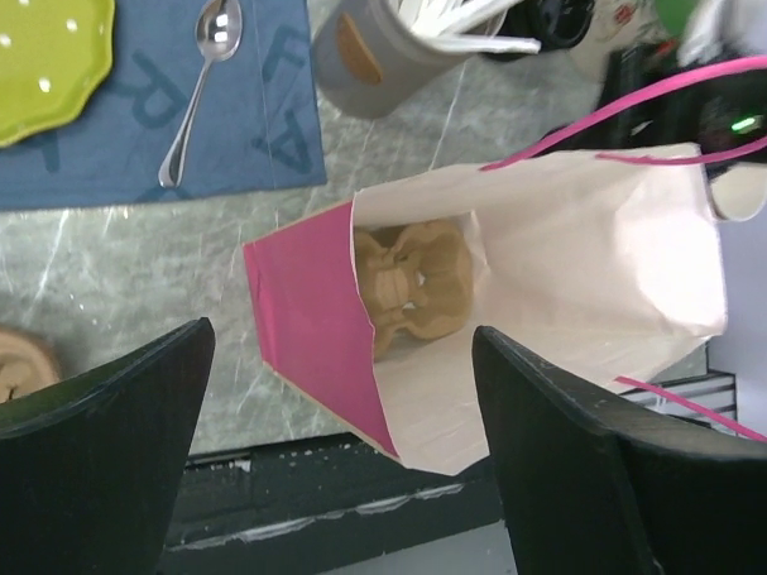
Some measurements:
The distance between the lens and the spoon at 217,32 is 16 in.
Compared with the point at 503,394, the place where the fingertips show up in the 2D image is higher.
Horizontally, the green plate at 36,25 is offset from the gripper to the left.
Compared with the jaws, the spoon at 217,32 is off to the left.
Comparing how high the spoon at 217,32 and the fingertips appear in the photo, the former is higher.
